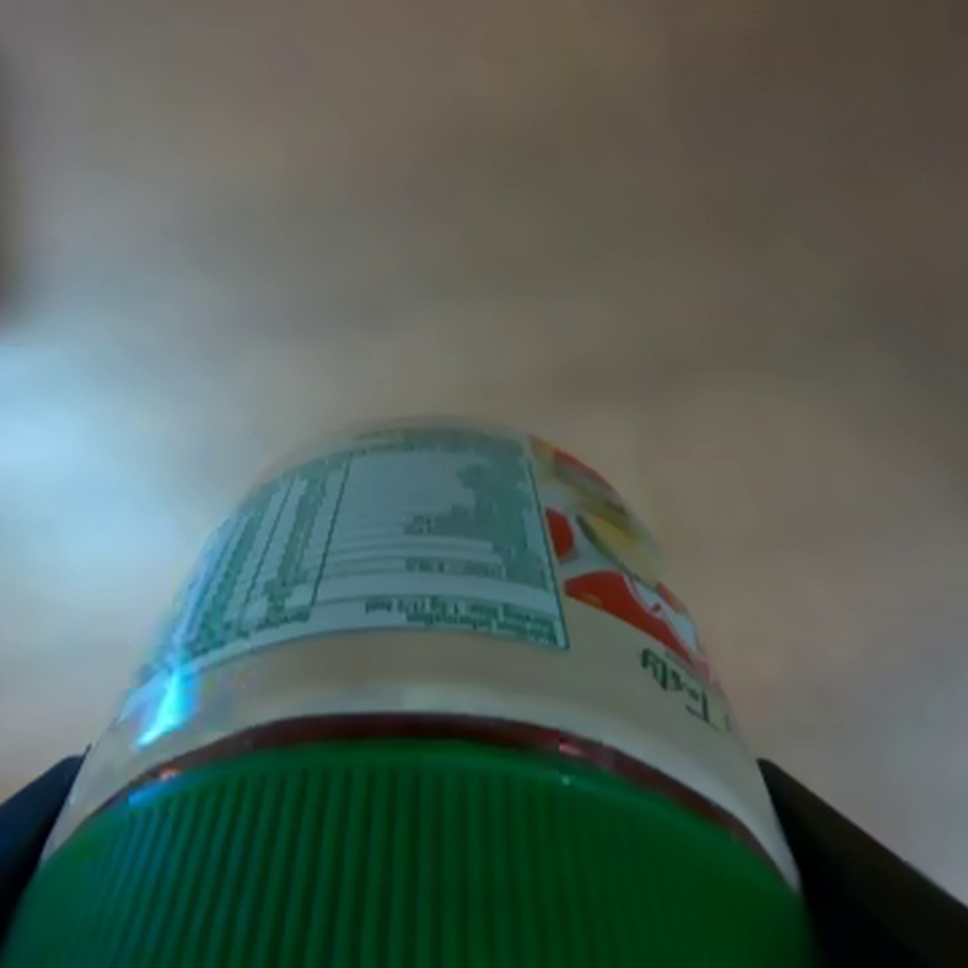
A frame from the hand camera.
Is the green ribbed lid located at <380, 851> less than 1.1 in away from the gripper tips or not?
nope
